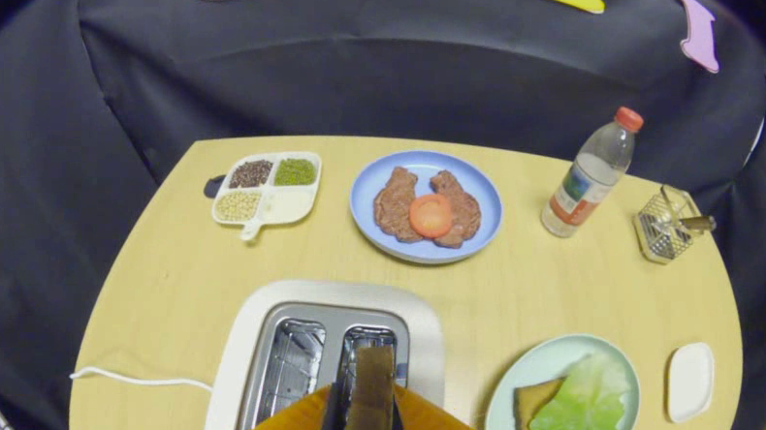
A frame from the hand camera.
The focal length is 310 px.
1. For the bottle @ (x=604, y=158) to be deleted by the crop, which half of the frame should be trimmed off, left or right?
right
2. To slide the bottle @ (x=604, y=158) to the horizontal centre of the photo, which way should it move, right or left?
left
